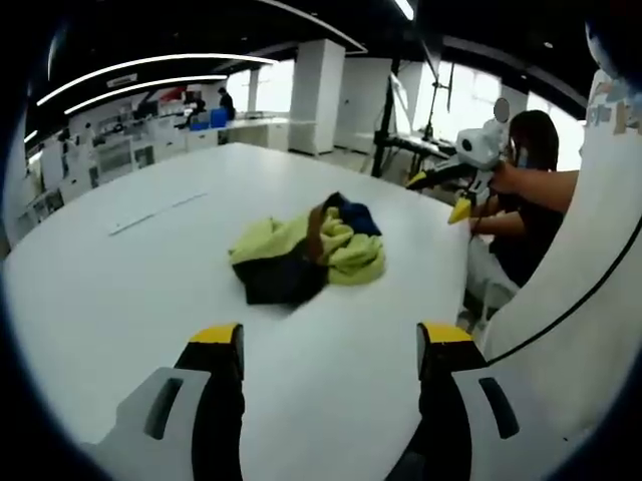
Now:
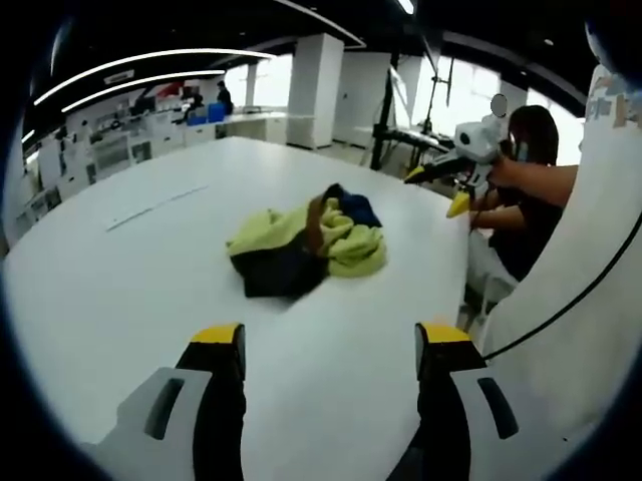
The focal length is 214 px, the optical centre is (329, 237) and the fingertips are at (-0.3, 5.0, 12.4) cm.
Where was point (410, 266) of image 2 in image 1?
[409, 273]
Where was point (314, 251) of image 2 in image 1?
[314, 259]
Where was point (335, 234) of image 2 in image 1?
[335, 243]
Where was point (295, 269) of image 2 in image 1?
[295, 277]
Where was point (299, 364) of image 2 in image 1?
[298, 368]
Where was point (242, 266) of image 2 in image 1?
[243, 273]
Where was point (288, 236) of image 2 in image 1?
[289, 246]
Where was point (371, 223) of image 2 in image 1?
[371, 232]
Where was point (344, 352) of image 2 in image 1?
[342, 357]
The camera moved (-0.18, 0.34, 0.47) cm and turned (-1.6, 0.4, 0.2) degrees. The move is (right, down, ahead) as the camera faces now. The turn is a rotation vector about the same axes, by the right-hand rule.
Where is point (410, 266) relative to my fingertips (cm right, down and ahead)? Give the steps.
Same point in image 1: (409, 273)
Lens distortion: small
Corrected for the turn = (409, 273) rotated by (1.6, -0.4, -0.2) degrees = (407, 267)
Shift in x = 407 − 410 = -3 px, too small to triangulate
Depth ≈ 29.8 cm
Right of the camera ≈ 12.0 cm
Down from the camera ≈ 4.2 cm
From the fingertips = (right, down, depth) − fingertips = (12.0, 4.2, 29.8) − (-0.3, 5.0, 12.4) = (12.3, -0.8, 17.4) cm
Would the fingertips close on that exact spot? no
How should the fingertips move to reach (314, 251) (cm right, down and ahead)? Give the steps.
Same point in image 1: (314, 259)
Lens distortion: small
Corrected for the turn = (314, 259) rotated by (1.6, -0.4, -0.2) degrees = (313, 253)
Shift in y = 253 − 251 = 2 px, too small to triangulate
Depth ≈ 25.1 cm
Right of the camera = (x − centre x) × depth / focal length = (314 − 329) × 25.1 / 214 = -1.8 cm
Down from the camera = (y − centre y) × depth / focal length = (251 − 237) × 25.1 / 214 = 1.6 cm
From the fingertips = (right, down, depth) − fingertips = (-1.8, 1.6, 25.1) − (-0.3, 5.0, 12.4) = (-1.5, -3.4, 12.7) cm
Would the fingertips close on that exact spot? no
